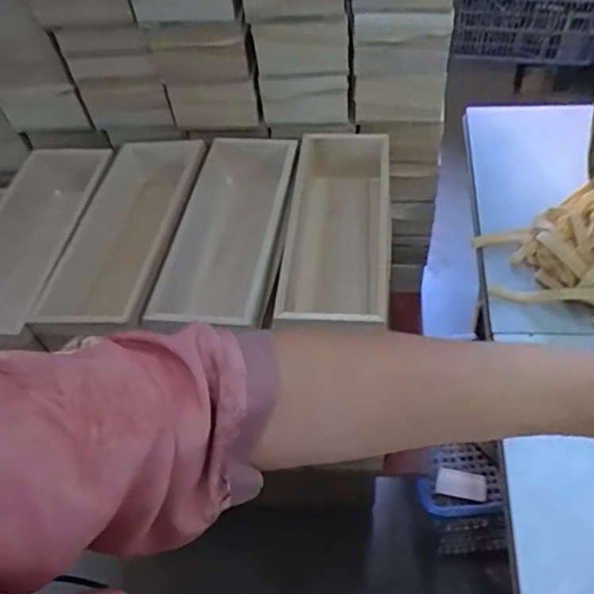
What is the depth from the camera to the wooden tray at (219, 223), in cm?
61.0
